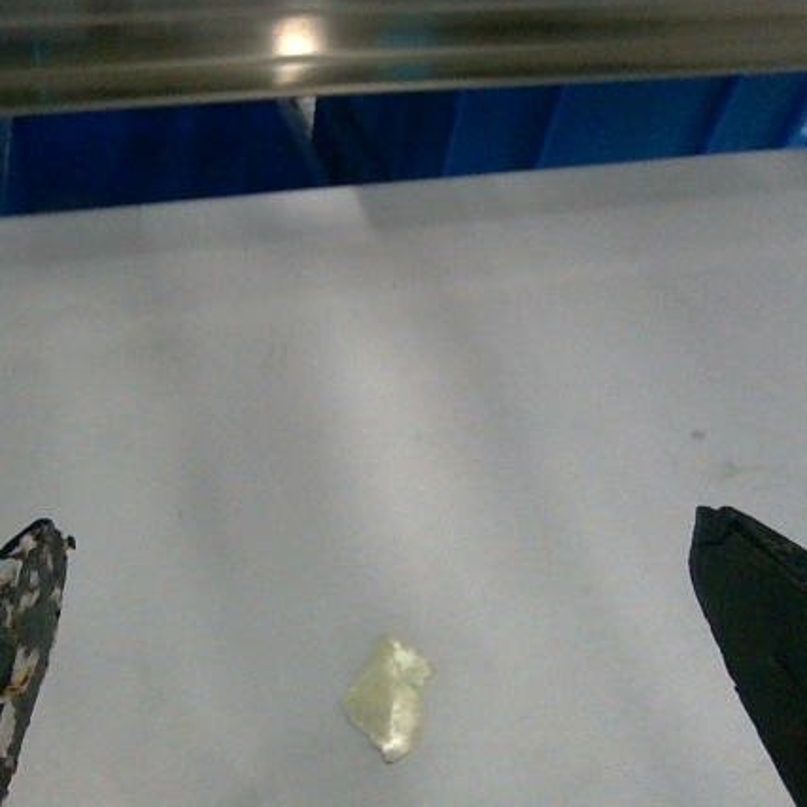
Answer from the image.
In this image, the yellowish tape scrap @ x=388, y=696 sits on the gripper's right.
